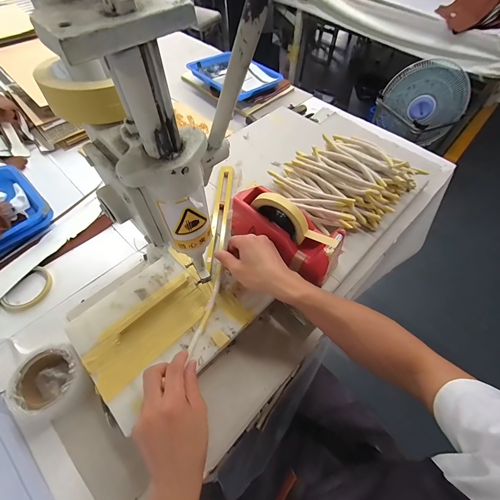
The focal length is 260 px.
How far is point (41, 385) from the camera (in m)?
0.38
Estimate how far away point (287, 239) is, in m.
0.41
